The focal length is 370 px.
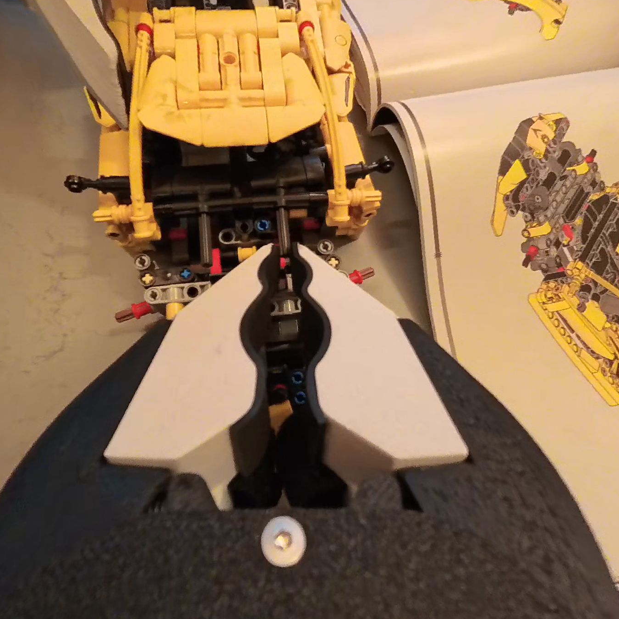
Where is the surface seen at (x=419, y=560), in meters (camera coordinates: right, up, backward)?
(0.014, -0.032, -0.051)

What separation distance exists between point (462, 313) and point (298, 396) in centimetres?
9.3

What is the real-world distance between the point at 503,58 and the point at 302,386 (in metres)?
0.21

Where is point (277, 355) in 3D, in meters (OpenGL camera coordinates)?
(-0.014, -0.019, -0.155)

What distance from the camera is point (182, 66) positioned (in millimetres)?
131

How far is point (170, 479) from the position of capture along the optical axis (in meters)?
0.06

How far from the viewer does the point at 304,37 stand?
142 mm

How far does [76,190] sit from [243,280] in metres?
0.09

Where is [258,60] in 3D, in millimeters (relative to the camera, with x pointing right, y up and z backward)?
(-21, 98, -138)

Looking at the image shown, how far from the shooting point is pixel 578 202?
19.2 centimetres

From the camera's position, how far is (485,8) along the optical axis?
0.21 meters

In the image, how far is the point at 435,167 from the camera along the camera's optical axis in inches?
6.75

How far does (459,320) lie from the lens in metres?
0.19

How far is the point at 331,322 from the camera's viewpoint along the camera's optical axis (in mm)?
96

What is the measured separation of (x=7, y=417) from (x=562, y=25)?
352 millimetres

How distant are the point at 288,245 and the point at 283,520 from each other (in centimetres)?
10.8

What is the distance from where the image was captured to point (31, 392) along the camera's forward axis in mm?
162

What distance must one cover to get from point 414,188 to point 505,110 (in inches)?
2.40
